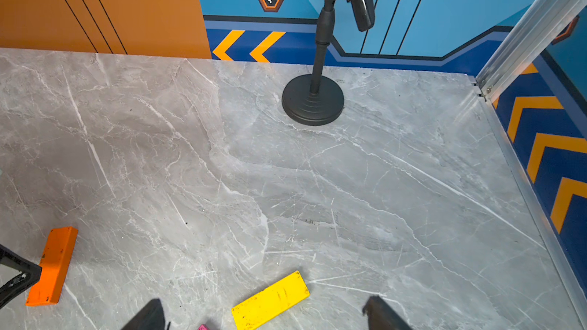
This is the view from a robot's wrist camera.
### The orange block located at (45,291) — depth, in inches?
11.8 inches

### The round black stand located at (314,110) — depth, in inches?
17.2 inches

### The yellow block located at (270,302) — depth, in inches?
11.3 inches

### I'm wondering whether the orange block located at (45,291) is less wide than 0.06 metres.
yes

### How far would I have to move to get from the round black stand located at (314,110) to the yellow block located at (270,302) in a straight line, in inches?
11.7 inches

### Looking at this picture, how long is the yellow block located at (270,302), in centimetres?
9.0 centimetres

